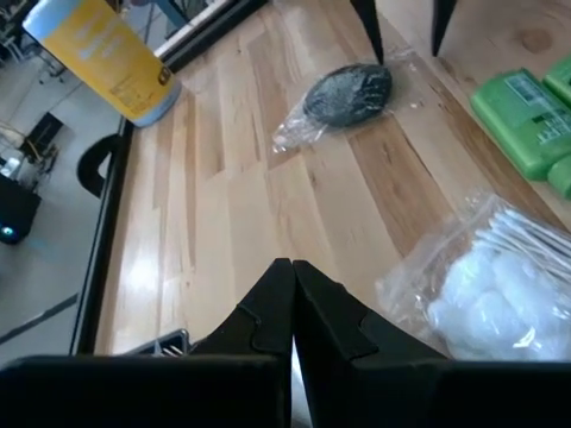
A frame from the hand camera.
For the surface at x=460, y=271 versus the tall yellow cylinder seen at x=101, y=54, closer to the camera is the surface at x=460, y=271.
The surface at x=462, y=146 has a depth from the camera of 28.2 cm.
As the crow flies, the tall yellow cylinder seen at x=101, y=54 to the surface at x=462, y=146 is 48.9 cm.
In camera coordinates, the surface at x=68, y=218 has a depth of 289.6 cm.
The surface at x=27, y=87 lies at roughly 508.5 cm from the camera.
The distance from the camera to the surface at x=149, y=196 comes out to 49.7 cm.
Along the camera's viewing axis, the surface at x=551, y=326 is 17.7 cm out.
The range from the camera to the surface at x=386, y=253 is 26.7 cm.
